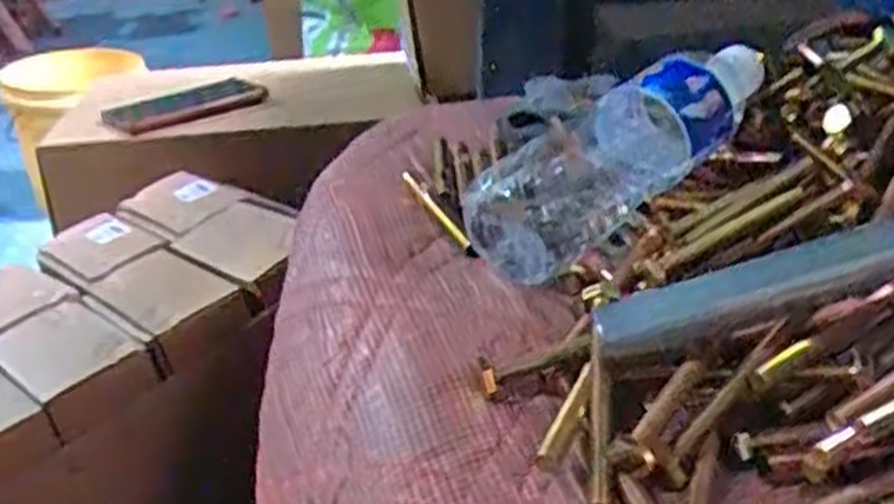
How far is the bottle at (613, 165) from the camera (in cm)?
51.7
